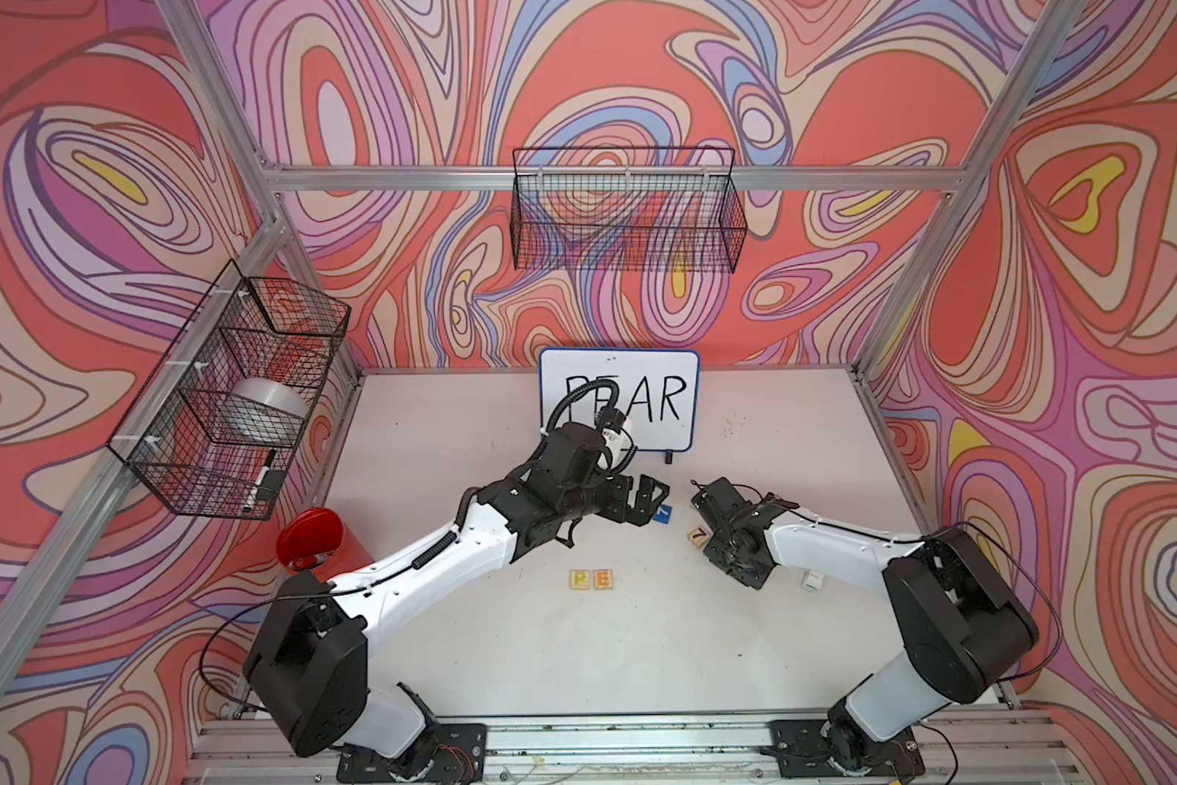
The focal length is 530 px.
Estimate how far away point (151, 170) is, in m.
0.69
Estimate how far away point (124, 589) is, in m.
0.65
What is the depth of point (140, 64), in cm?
68.2
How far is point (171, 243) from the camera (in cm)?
72.6
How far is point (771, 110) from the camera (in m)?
0.86
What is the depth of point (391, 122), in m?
0.86
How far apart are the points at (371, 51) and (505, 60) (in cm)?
19.5
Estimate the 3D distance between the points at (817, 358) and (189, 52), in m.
1.27
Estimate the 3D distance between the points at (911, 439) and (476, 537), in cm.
96.1
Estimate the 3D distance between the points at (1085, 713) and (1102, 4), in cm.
93.4
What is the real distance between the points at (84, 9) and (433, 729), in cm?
92.4
